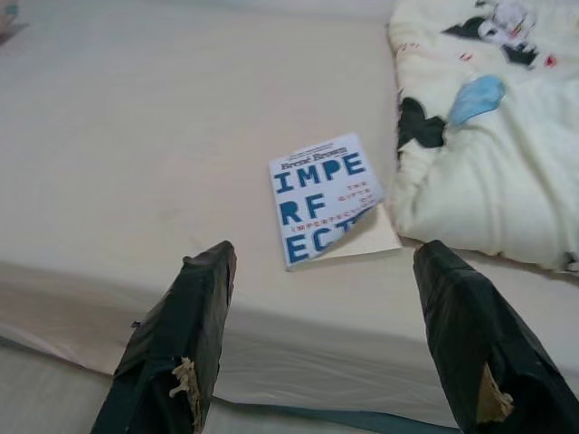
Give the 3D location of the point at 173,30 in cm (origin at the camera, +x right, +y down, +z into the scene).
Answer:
(-28.3, -44.8, 90.3)

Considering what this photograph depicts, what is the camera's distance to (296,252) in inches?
18.19

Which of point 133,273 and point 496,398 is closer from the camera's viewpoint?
point 496,398

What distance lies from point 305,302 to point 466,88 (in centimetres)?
37.0

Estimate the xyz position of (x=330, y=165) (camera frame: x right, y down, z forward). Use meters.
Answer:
(0.061, -0.069, 0.542)

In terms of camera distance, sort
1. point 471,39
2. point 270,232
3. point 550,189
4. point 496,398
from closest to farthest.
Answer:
point 496,398 < point 550,189 < point 270,232 < point 471,39

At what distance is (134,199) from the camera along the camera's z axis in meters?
0.537

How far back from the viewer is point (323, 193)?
0.514m

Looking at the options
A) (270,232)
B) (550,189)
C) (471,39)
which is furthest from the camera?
(471,39)

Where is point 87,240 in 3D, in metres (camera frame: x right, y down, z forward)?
(-0.269, 0.036, 0.492)

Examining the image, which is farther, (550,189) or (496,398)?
(550,189)

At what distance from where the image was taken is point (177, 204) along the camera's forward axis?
527 millimetres

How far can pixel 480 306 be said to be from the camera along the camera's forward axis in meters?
0.072

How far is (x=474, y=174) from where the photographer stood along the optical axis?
16.65 inches

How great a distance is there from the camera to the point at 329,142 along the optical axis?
56.6 centimetres

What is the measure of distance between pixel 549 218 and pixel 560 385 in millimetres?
404

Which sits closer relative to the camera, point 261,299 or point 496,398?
point 496,398

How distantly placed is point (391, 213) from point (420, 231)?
0.207ft

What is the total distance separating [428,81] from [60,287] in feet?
2.139

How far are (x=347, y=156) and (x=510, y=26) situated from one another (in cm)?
56.9

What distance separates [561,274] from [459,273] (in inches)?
17.88

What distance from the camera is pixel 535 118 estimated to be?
0.429 metres

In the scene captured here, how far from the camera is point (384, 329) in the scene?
0.407 meters
